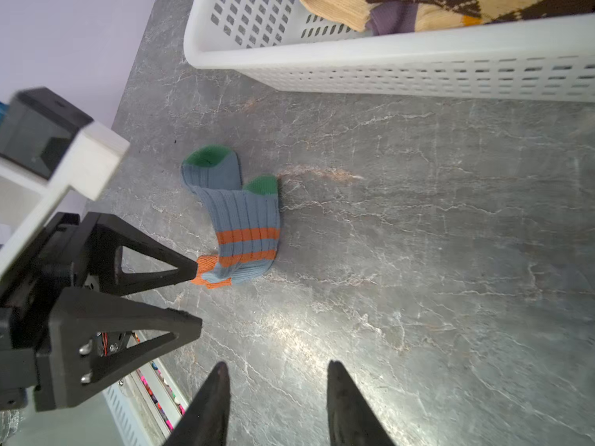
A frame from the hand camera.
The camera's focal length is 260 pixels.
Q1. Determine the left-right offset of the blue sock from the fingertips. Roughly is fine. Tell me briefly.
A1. 3 cm left, more or less.

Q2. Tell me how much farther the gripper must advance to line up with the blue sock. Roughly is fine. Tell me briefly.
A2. 16 cm forward.

